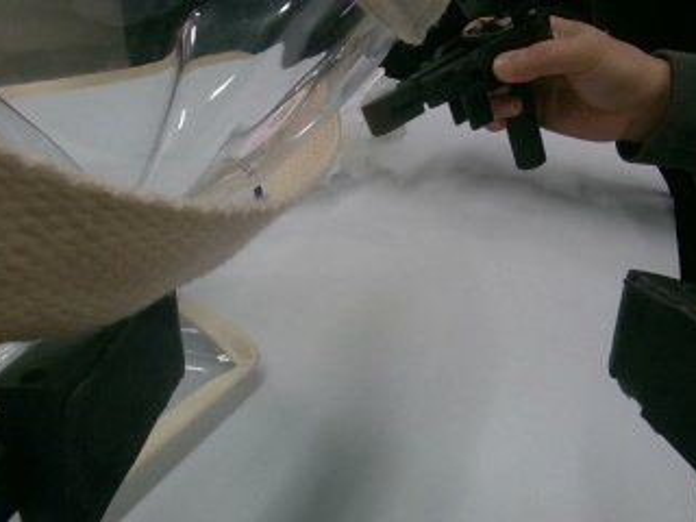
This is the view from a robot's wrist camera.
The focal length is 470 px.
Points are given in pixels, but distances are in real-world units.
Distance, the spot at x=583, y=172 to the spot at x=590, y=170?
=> 0.015 m
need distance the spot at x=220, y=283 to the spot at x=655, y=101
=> 0.314 m
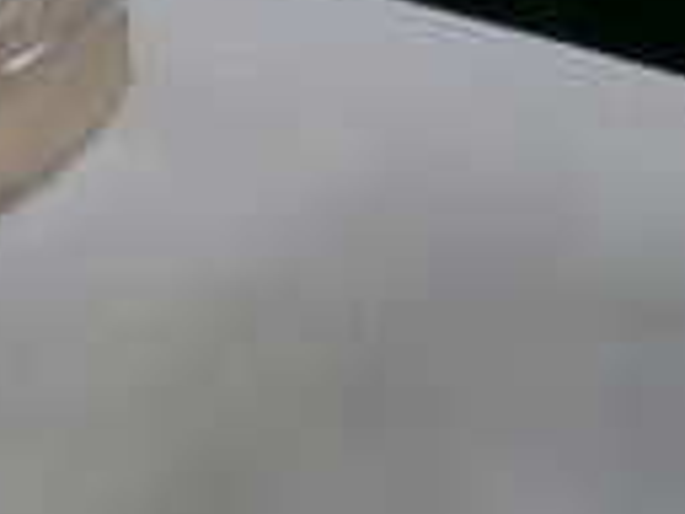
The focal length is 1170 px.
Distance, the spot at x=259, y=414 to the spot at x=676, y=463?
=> 0.102 m
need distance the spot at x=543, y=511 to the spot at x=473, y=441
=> 0.024 m
